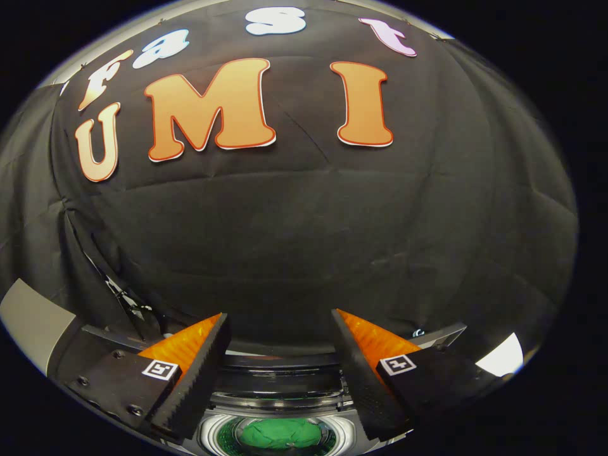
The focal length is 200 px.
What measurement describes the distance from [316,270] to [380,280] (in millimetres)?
264

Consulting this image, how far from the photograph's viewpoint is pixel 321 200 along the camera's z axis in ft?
1.86

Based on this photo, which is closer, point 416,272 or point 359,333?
point 359,333

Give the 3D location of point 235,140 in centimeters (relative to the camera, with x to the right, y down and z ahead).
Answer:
(-17.1, -26.5, 46.8)

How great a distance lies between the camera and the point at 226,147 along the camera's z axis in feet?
1.55

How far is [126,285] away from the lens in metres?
0.73

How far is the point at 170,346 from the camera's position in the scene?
78 millimetres

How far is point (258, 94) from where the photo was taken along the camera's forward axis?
41.7 centimetres

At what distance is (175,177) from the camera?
489 millimetres

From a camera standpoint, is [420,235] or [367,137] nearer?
[367,137]

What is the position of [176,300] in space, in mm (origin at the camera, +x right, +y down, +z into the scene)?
(-576, 386, 745)

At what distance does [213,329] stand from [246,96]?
575 millimetres

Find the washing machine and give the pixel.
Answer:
(279, 380)

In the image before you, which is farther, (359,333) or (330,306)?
(330,306)

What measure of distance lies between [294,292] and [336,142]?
582 millimetres

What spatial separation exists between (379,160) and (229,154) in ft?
1.37

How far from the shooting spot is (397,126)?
1.618ft

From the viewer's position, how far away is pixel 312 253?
63.6 cm
